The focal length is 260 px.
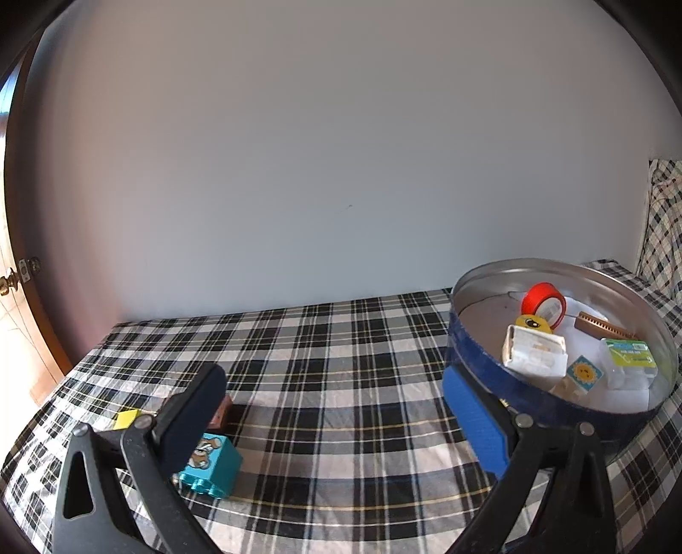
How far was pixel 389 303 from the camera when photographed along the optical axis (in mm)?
363

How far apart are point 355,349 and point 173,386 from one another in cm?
21.8

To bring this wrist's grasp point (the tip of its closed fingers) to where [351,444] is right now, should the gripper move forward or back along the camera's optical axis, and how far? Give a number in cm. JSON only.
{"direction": "forward", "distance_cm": 4.2}

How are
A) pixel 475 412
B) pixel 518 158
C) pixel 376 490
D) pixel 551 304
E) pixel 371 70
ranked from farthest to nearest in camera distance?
pixel 518 158 > pixel 371 70 > pixel 551 304 > pixel 376 490 > pixel 475 412

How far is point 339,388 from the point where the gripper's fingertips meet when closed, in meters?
0.114

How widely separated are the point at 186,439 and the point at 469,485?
167 mm

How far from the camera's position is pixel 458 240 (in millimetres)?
349

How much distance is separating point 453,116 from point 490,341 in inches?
11.71

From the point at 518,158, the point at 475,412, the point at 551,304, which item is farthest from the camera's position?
the point at 518,158

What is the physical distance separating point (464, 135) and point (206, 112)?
37.1 cm

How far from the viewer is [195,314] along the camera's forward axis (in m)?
0.412

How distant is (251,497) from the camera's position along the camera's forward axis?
0.438 feet

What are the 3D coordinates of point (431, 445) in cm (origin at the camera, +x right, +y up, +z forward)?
(7.2, -11.3, 15.8)

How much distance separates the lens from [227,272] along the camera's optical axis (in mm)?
381

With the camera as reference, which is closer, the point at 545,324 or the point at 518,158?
the point at 545,324

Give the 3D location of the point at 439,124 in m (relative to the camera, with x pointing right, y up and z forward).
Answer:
(0.145, 0.228, 0.282)

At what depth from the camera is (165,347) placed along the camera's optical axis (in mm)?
327

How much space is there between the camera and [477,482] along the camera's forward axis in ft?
0.387

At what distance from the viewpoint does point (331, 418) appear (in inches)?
7.83

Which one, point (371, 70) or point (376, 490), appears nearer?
point (376, 490)

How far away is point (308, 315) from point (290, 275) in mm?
64

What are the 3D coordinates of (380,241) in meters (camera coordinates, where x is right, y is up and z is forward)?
(0.066, 0.070, 0.357)

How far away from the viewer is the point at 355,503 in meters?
0.126

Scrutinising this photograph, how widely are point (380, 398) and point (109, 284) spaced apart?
558mm

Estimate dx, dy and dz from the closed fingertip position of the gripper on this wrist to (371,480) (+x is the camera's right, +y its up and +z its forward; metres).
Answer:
(0.026, -0.093, 0.010)

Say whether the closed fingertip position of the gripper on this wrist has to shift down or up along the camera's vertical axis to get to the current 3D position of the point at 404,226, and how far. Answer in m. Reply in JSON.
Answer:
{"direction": "up", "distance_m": 0.124}

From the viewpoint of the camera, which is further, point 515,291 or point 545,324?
point 515,291
